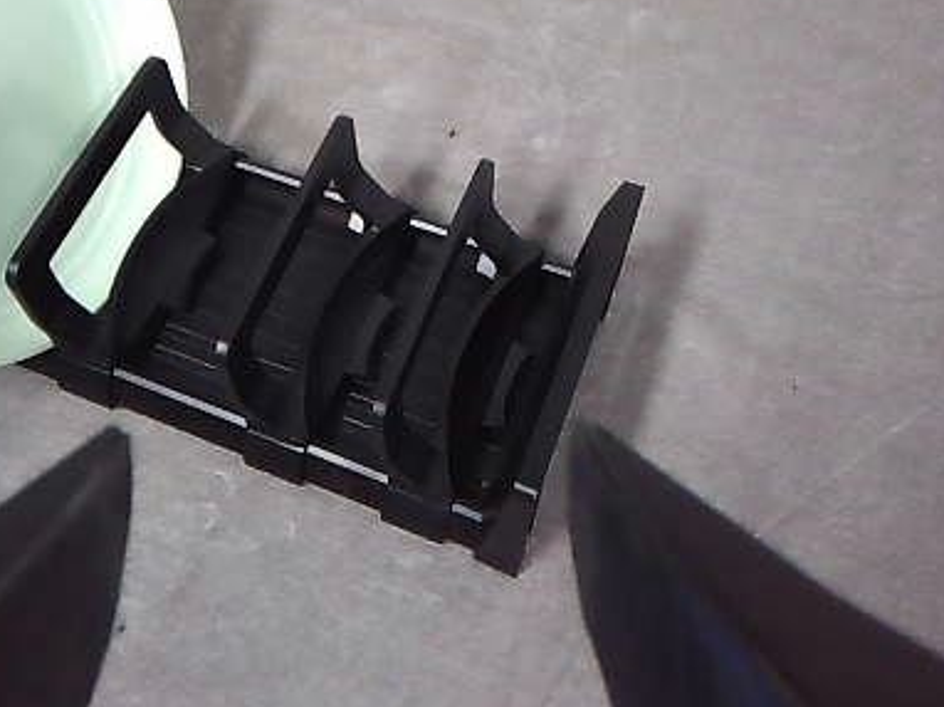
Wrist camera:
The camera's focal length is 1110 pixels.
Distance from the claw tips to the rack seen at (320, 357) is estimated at 28.9 cm.
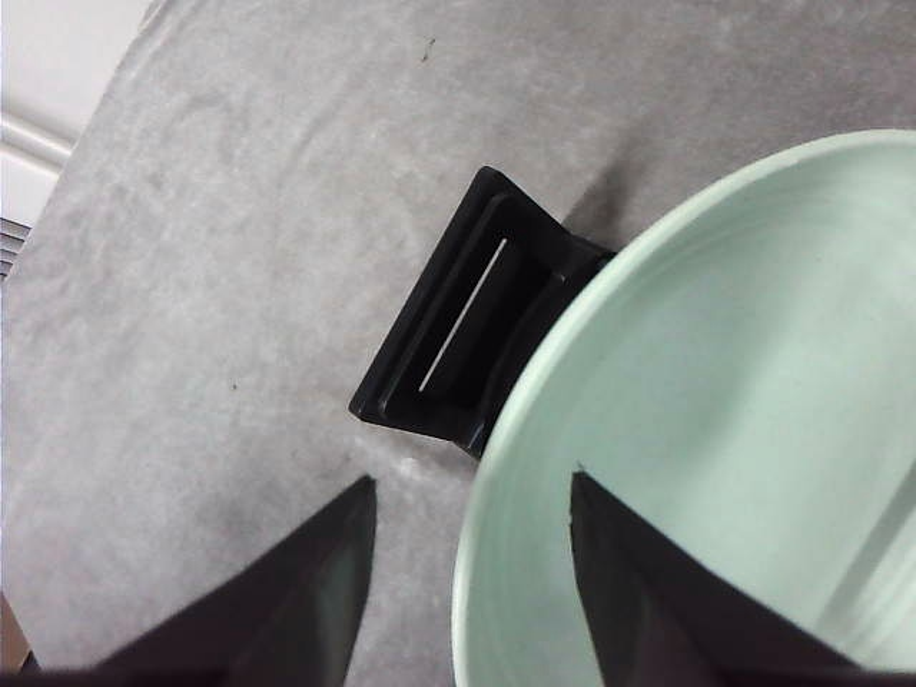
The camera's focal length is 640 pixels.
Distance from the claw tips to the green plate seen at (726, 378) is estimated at 8.6 cm.
